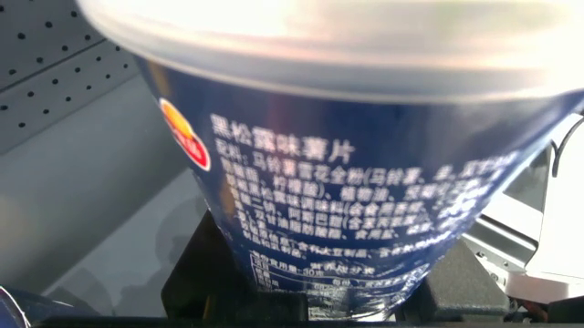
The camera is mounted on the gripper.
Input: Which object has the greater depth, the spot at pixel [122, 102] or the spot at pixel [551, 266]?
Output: The spot at pixel [551, 266]
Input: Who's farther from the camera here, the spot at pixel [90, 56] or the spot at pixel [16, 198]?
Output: The spot at pixel [90, 56]
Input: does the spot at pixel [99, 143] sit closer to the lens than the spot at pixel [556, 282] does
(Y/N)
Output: Y
